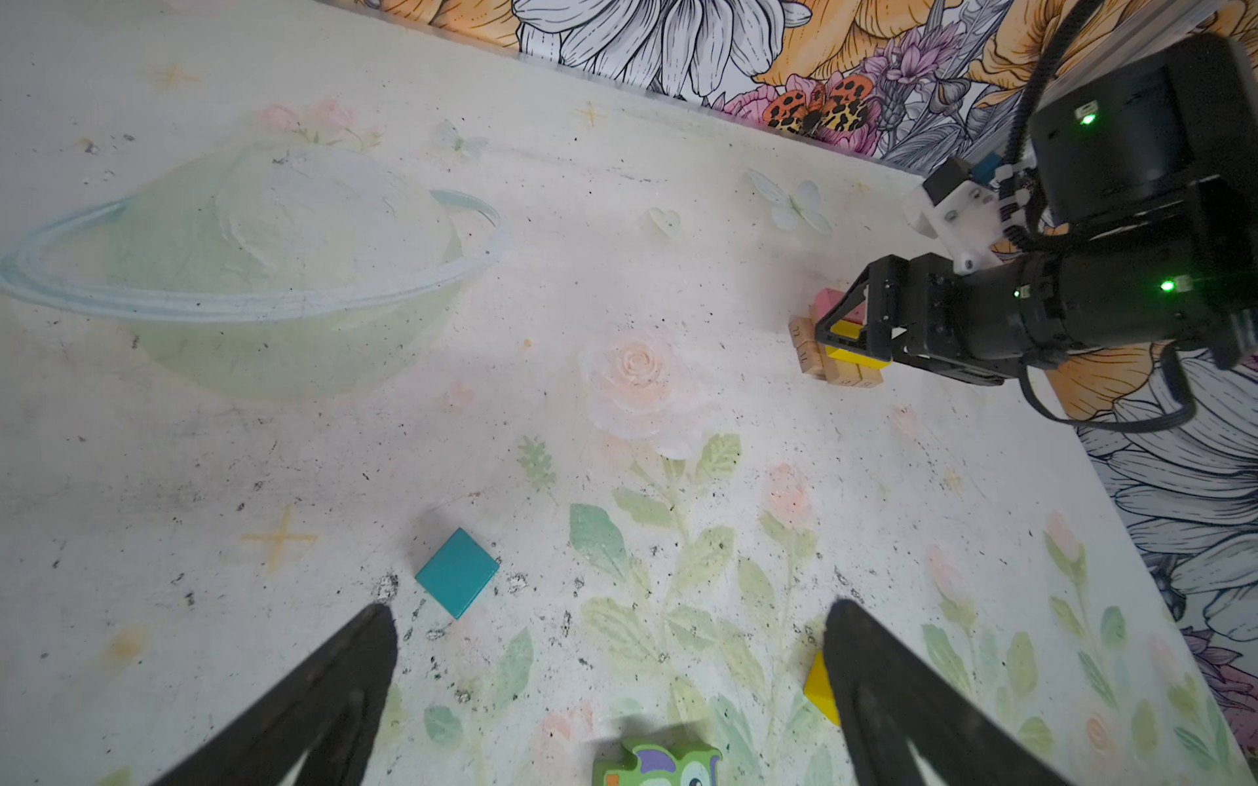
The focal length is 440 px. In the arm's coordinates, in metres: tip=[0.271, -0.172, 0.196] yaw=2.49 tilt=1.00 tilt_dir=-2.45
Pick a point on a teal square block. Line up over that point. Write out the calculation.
Teal square block: at (457, 571)
Where the gripper would land: (498, 635)
Error right in the image ≈ -0.027 m
Error up in the image ≈ 0.027 m
Image right, in the arm's axes = (cos(yaw), sin(yaw)) = (cos(2.49), sin(2.49)) = (-0.795, 0.606)
Image up, in the arm's axes = (-sin(yaw), cos(yaw)) = (-0.606, -0.795)
Move = error right × image right + error up × image up = -0.027 × (-0.795, 0.606) + 0.027 × (-0.606, -0.795) = (0.005, -0.038) m
New position = tip + move = (0.271, -0.172) + (0.005, -0.038) = (0.276, -0.210) m
Length of the move = √(0.005² + (-0.038)²) = 0.038 m
Lined up before moving (within 0.02 m)? 0.038 ≥ 0.02, so no
